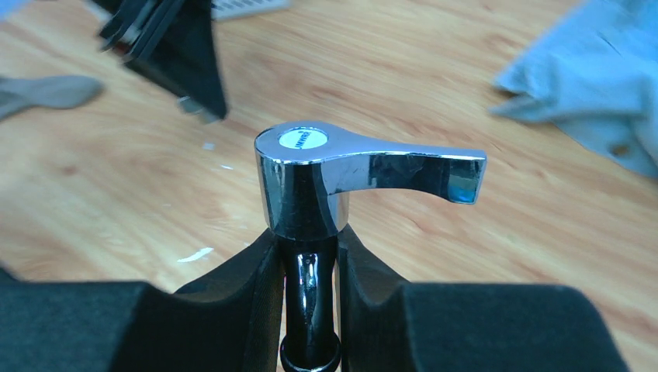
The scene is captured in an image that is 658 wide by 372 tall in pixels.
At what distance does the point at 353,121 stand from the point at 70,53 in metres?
0.450

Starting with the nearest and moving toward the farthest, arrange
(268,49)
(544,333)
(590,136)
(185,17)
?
1. (544,333)
2. (185,17)
3. (590,136)
4. (268,49)

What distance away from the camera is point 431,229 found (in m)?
0.345

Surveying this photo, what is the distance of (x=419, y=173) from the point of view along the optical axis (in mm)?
96

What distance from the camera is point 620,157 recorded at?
36.1 cm

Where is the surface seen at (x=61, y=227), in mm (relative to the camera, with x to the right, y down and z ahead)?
(-298, 49, 372)

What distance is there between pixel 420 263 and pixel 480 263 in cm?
5.8

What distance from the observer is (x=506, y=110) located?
0.386 metres

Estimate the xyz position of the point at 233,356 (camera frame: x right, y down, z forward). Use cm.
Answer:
(-1.7, 3.2, 6.2)

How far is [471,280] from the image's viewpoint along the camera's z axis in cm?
32.0

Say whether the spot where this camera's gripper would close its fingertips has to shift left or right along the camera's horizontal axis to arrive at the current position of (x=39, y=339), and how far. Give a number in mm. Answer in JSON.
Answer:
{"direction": "left", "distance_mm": 21}

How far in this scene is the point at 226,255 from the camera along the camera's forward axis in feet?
1.136

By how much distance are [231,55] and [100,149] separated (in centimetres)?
21.5

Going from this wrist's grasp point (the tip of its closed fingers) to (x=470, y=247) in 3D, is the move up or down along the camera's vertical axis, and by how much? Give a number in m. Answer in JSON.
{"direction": "down", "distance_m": 0.045}

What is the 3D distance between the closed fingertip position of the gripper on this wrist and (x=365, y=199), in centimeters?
22.1

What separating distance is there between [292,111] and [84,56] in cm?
34.6

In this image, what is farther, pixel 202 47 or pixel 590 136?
pixel 590 136

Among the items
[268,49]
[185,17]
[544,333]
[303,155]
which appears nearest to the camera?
[544,333]

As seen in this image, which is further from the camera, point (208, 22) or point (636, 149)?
point (636, 149)

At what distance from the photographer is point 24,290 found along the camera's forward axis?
34 millimetres

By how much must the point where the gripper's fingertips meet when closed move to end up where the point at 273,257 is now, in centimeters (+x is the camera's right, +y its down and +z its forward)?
(-1.0, 0.3, -4.5)

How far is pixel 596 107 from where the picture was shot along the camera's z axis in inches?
13.01

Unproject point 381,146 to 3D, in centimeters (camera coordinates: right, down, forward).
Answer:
(1.6, -1.1, 9.8)

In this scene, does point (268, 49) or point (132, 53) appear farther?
point (268, 49)

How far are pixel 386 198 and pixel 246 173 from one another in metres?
0.162

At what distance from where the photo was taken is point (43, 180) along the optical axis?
1.316 feet

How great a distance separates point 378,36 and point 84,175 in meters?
0.429
